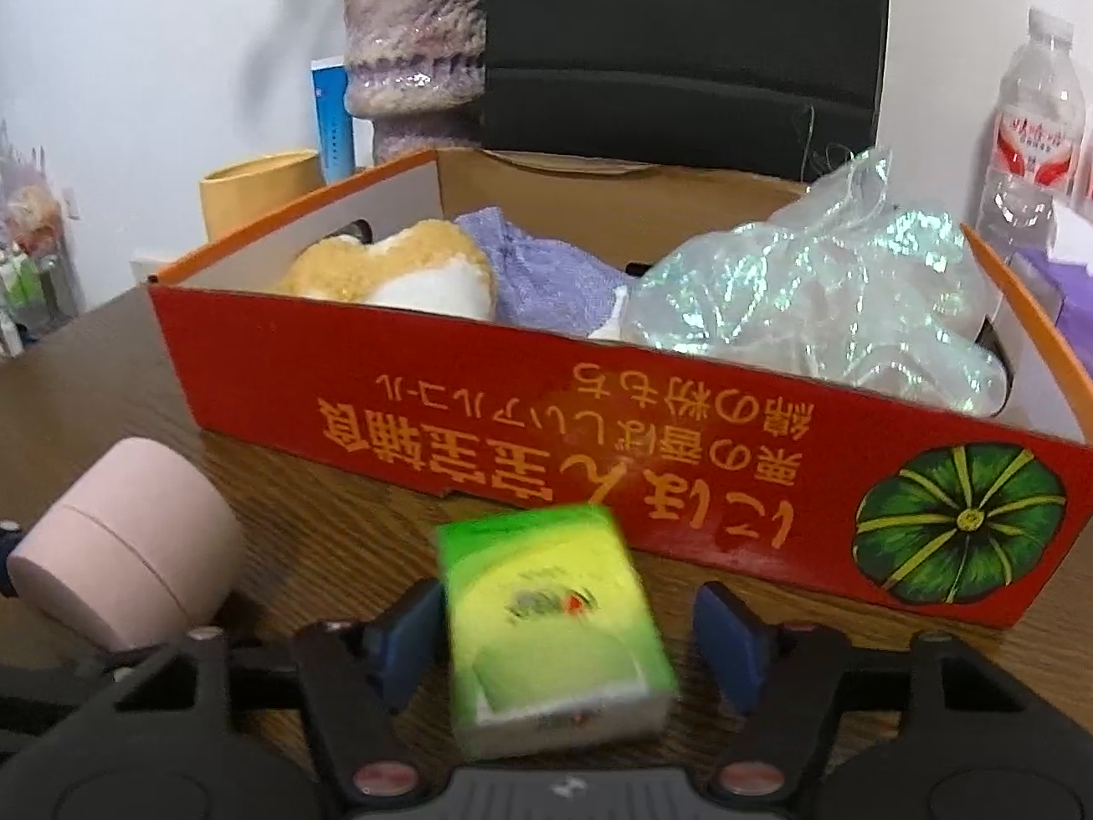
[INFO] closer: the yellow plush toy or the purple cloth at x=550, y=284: The yellow plush toy.
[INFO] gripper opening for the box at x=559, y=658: 4.3 centimetres.
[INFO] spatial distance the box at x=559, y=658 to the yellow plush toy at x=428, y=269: 17.0 centimetres.
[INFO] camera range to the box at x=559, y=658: 12.1 centimetres.
